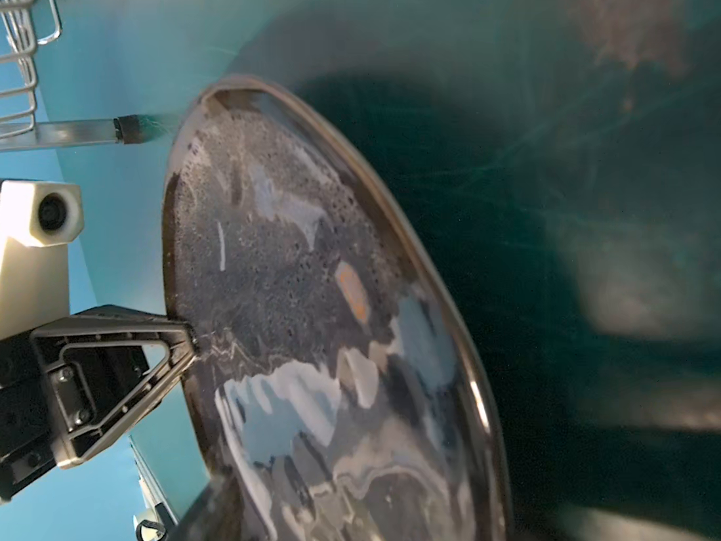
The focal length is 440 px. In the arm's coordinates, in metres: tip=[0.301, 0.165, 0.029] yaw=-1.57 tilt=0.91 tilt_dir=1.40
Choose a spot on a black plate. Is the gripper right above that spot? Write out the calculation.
Black plate: pixel (330, 350)
Where the gripper would land: (369, 468)
Offset right in the picture ≈ -0.015 m
Offset up in the picture ≈ 0.020 m
Picture right, in the arm's axes = (cos(yaw), sin(yaw)) = (cos(-1.57), sin(-1.57)) = (0.001, -1.000)
Picture up, in the arm's axes = (-sin(yaw), cos(yaw)) = (1.000, 0.001)
Move = offset right × picture right + offset up × picture up = -0.015 × (0.001, -1.000) + 0.020 × (1.000, 0.001) = (0.020, 0.015) m
Goal = tip + move = (0.301, 0.165) + (0.020, 0.015) = (0.321, 0.180) m
Length of the move = √(0.020² + 0.015²) = 0.025 m
Lined up (within 0.02 m)? 0.025 ≥ 0.02, so no
